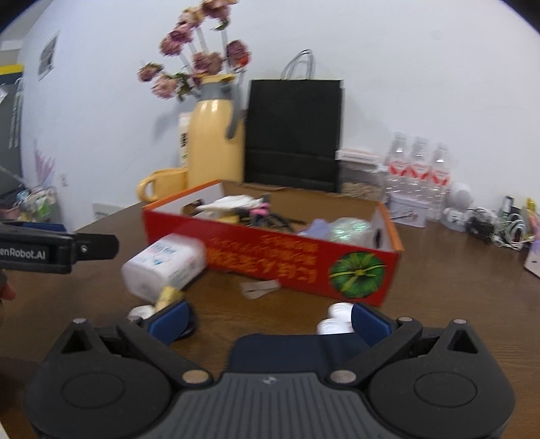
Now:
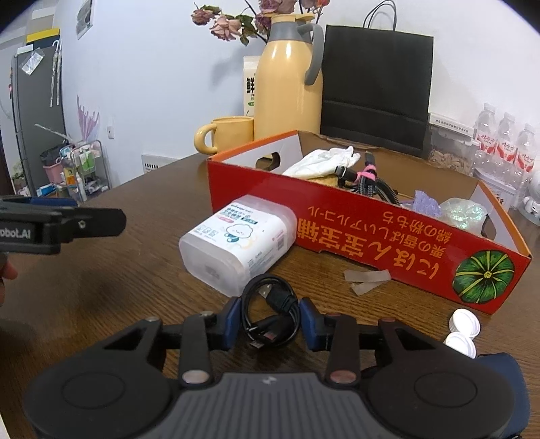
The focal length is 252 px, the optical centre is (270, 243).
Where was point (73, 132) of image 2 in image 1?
[29, 177]
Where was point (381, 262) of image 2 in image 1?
[270, 274]
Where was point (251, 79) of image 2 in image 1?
[186, 134]
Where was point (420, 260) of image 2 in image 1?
[298, 268]
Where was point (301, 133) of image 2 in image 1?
[222, 181]
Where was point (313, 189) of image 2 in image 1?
[217, 226]
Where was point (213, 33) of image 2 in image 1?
[153, 92]
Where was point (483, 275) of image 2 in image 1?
[355, 273]
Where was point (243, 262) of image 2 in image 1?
[165, 277]
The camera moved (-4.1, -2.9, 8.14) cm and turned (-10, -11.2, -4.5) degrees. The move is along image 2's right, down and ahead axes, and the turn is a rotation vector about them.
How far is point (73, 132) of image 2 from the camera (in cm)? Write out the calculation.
Match in image 1: (29, 177)
Lens distortion: too large to triangulate
Depth by eye ≈ 156.6 cm
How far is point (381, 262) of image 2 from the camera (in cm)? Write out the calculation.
Match in image 1: (270, 274)
Lens distortion: too large to triangulate
Depth by eye ≈ 20.2 cm
